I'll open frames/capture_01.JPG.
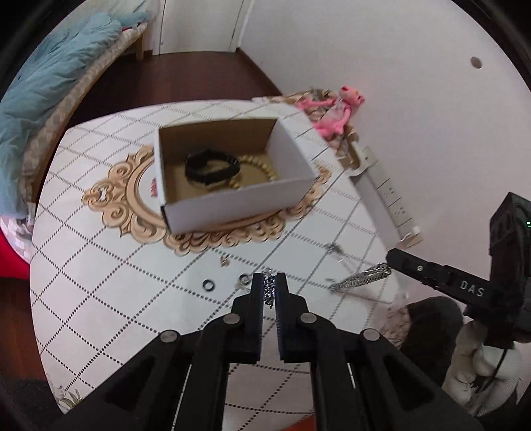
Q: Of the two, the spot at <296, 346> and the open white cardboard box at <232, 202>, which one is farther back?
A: the open white cardboard box at <232, 202>
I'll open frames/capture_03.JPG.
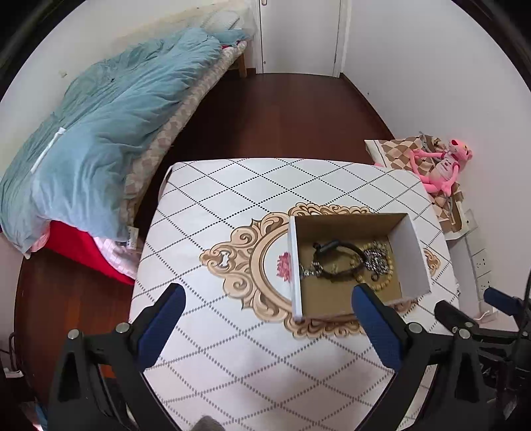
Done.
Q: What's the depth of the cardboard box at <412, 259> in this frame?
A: 235 mm
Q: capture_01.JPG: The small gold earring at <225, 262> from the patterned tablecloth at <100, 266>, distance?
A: 160 mm
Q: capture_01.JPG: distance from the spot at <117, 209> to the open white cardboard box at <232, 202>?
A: 161 mm
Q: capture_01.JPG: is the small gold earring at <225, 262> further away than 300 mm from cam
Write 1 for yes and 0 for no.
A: 0
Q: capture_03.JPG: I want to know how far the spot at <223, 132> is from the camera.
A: 1184 mm
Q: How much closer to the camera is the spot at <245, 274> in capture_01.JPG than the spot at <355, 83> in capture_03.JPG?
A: 1234 mm
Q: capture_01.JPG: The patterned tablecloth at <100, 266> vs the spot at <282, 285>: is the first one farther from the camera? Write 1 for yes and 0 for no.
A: 1
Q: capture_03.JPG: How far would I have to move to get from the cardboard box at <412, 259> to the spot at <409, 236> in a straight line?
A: 32 mm
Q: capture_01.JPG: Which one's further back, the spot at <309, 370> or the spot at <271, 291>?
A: the spot at <309, 370>
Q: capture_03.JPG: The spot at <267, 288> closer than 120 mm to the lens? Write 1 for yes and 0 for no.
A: 0
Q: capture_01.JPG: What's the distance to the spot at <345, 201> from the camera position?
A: 336 mm
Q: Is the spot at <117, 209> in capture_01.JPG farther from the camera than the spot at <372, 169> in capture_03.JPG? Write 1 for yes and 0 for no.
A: 0
